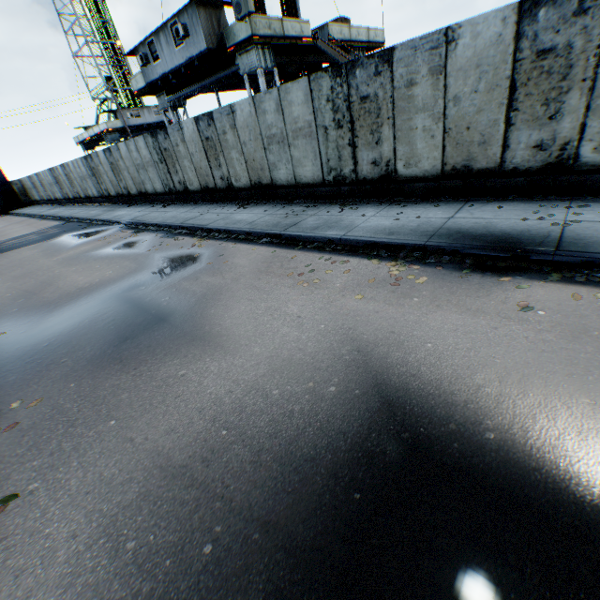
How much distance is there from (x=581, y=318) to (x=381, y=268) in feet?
9.17

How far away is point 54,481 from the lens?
9.61 ft

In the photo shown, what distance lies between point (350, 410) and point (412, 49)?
785 cm

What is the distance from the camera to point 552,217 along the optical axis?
5480 millimetres

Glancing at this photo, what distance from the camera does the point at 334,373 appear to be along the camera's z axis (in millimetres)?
3447

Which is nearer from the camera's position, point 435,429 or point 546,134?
point 435,429

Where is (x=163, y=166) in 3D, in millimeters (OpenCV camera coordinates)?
(-7080, -6934, 15570)

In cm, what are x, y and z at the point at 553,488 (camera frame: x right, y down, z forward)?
(177, 132, 210)

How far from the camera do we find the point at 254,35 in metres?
14.1

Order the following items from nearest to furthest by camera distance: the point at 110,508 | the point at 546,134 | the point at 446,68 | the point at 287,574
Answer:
1. the point at 287,574
2. the point at 110,508
3. the point at 546,134
4. the point at 446,68

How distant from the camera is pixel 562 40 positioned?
5262mm

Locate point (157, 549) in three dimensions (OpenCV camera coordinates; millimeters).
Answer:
(-1062, 1869, 2244)

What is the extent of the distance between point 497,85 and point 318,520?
8.08 meters

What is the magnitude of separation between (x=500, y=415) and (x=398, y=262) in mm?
3397

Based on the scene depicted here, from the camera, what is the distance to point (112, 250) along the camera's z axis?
35.0 ft

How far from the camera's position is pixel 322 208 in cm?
925

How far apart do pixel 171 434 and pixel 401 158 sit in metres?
8.10

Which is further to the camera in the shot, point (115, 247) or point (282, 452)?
point (115, 247)

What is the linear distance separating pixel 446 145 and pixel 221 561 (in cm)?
848

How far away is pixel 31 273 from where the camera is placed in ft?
33.2

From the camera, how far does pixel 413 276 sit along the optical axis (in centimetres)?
501

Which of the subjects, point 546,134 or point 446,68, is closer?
point 546,134

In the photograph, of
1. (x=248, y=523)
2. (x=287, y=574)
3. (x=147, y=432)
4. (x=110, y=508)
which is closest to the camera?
(x=287, y=574)
